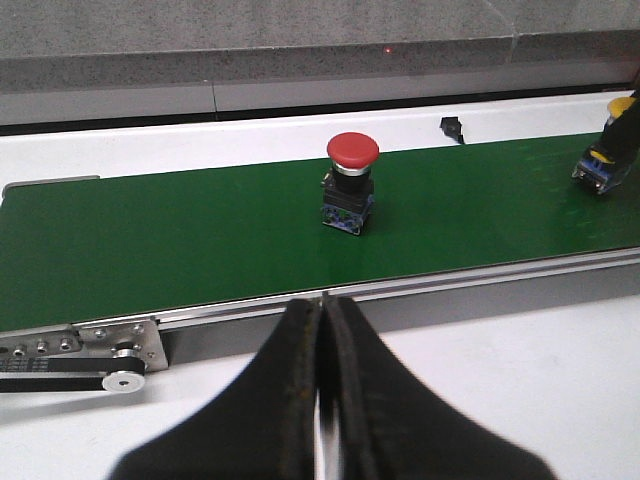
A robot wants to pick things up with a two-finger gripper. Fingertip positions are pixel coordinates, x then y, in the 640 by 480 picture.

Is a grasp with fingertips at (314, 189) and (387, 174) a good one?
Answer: Yes

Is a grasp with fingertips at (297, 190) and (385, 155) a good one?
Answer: Yes

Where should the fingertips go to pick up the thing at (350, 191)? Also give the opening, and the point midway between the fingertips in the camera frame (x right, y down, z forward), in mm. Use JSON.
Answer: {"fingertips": [[311, 175], [389, 182]], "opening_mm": 57, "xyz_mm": [22, -28, 358]}

